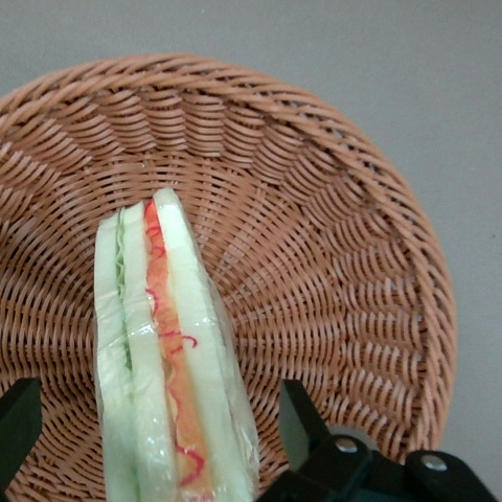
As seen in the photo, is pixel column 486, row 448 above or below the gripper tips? below
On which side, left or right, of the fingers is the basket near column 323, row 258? right
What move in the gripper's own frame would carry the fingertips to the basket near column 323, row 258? right 9.0 centimetres / up 3.8 centimetres / forward 8.3 centimetres
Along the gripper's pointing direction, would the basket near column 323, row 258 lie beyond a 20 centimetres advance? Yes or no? no
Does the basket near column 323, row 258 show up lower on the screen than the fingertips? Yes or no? no
